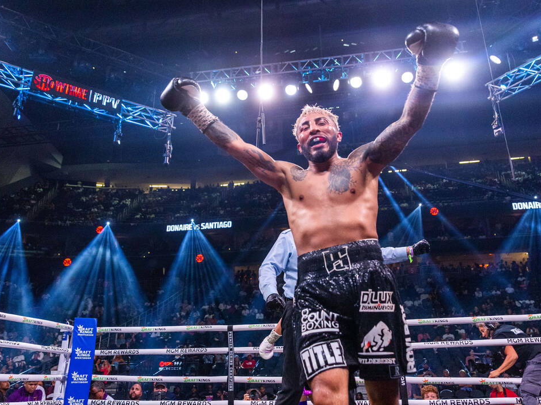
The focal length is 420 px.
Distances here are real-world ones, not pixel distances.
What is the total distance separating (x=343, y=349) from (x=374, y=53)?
31.7ft

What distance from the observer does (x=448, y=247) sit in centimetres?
1679

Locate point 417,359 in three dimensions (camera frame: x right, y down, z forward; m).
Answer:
(3.41, 3.66, 9.85)

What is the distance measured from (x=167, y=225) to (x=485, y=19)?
1373cm

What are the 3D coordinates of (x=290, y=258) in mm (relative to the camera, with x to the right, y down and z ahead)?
(169, 477, 3570)

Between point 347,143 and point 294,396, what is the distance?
14549 mm

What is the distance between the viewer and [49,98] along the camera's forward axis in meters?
10.1

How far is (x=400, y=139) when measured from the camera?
2.04 m

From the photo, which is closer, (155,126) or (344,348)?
(344,348)

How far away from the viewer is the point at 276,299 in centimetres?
296

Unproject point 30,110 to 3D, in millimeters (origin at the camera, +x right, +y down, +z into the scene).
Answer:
(-9588, -3687, 16639)

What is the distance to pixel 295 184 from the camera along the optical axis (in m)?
2.27

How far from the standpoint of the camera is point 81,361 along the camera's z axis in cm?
417

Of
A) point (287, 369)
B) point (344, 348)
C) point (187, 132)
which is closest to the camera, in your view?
point (344, 348)

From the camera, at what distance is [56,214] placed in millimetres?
17928

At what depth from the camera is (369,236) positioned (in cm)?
204

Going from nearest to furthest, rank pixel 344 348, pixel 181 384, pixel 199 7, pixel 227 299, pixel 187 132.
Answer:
pixel 344 348, pixel 181 384, pixel 199 7, pixel 227 299, pixel 187 132

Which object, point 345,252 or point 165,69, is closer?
point 345,252

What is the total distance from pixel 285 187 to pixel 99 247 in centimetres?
1784

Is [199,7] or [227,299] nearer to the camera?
[199,7]

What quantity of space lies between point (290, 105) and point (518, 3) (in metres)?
7.33

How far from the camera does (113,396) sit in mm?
8808

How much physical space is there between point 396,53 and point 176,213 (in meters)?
12.2
